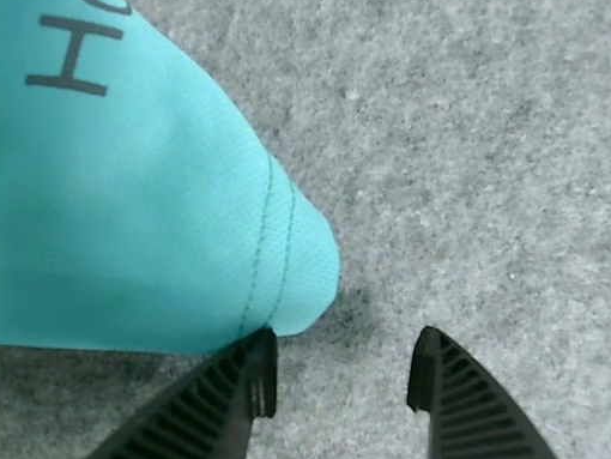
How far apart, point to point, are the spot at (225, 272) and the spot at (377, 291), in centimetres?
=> 4.5 centimetres.
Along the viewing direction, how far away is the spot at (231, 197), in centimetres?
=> 11.8 centimetres.
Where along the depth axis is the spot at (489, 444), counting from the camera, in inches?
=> 3.5 inches.
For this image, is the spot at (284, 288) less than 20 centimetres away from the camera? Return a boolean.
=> True
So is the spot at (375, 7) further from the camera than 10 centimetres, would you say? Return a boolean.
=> True
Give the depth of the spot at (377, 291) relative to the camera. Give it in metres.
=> 0.143 metres.
